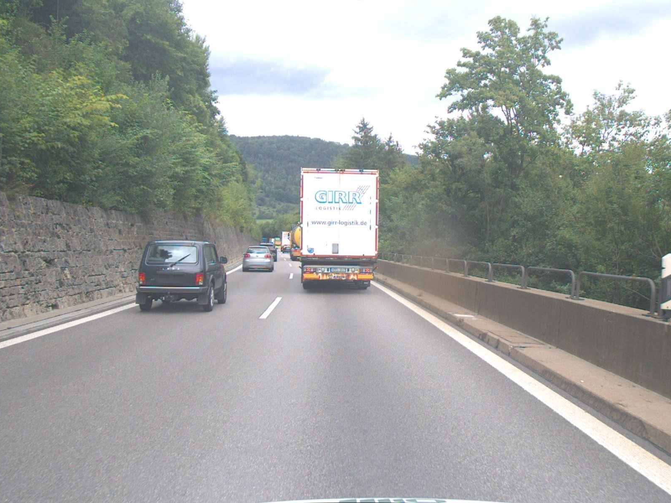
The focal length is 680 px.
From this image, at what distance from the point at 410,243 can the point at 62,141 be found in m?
42.8

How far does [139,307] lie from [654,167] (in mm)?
12412

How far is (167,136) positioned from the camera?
24502mm

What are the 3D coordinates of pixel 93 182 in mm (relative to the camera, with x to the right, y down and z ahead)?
(-7021, -1906, 19914)

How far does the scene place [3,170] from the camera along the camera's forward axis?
14002 mm

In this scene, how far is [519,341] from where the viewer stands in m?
10.4

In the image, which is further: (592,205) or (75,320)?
(592,205)

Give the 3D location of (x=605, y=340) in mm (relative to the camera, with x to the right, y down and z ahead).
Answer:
(3340, 1050, 8274)

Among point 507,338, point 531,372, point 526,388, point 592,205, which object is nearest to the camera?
point 526,388

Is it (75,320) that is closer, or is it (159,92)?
(75,320)

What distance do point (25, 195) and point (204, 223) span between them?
1032 inches

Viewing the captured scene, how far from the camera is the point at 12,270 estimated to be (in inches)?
529

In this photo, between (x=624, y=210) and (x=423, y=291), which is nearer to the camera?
(x=624, y=210)

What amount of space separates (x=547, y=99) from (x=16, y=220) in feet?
69.6

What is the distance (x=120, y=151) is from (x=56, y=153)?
169 inches

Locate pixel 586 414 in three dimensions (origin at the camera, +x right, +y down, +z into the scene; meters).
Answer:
(2.38, 1.47, 6.35)

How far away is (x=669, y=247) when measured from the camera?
802 inches

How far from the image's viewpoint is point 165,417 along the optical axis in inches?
243

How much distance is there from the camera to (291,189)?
21254mm

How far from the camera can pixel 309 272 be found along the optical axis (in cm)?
2147

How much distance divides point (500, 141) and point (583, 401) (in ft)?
81.9

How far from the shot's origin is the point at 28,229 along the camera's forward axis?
14.4 m

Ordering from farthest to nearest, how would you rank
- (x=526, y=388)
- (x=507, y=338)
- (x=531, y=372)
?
(x=507, y=338), (x=531, y=372), (x=526, y=388)
